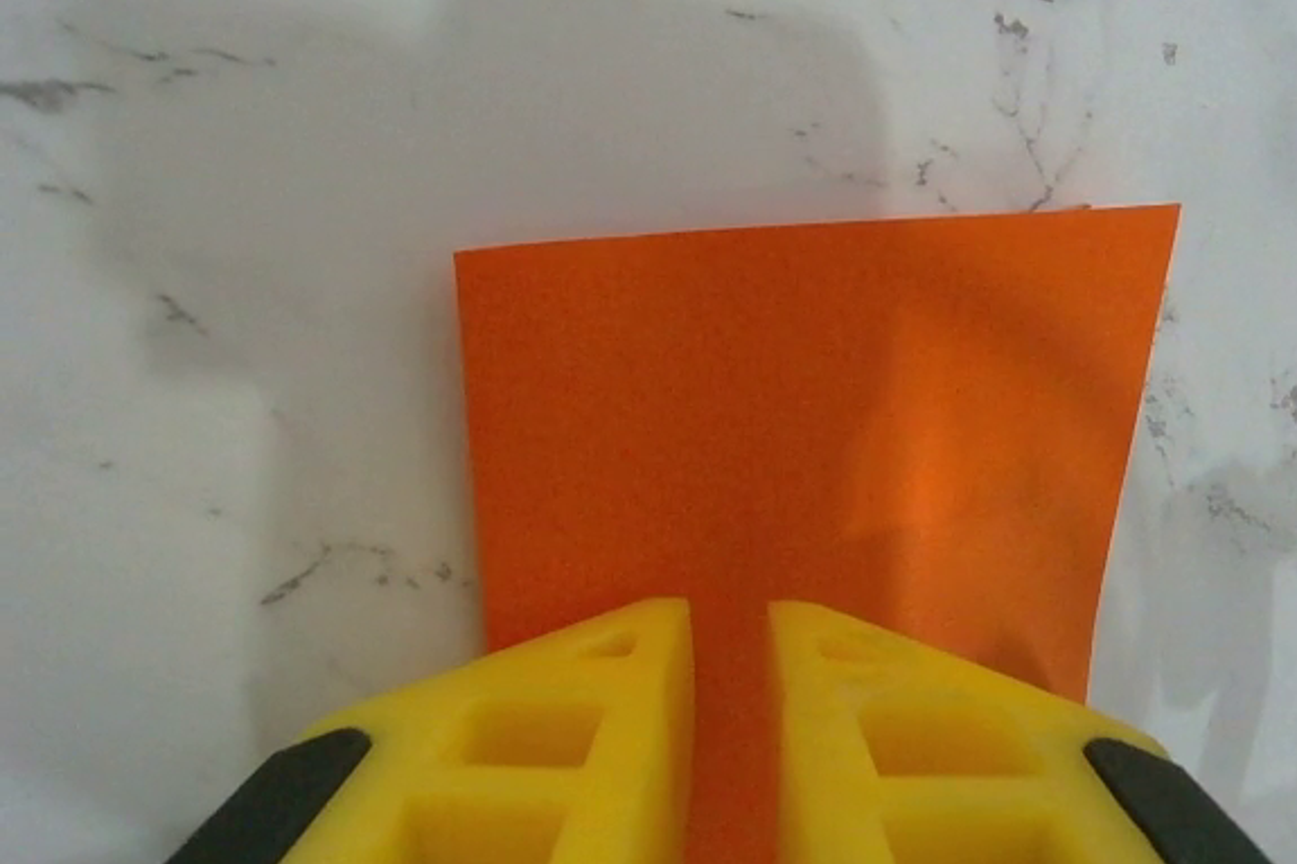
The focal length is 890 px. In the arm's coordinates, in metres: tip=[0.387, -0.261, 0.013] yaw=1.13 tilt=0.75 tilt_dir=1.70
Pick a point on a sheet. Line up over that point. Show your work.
Sheet: at (813, 402)
Where the gripper would land: (718, 642)
Offset right in the picture ≈ 0.012 m
Offset up in the picture ≈ 0.026 m
Picture right, in the arm's axes = (cos(yaw), sin(yaw)) = (cos(1.13), sin(1.13)) = (0.427, 0.904)
Picture up, in the arm's axes = (-sin(yaw), cos(yaw)) = (-0.904, 0.427)
Move = offset right × picture right + offset up × picture up = 0.012 × (0.427, 0.904) + 0.026 × (-0.904, 0.427) = (-0.018, 0.022) m
Target = tip + move = (0.387, -0.261) + (-0.018, 0.022) = (0.369, -0.239) m
Length of the move = √((-0.018)² + 0.022²) = 0.028 m
Lined up before the move (within 0.02 m)? 0.028 ≥ 0.02, so no
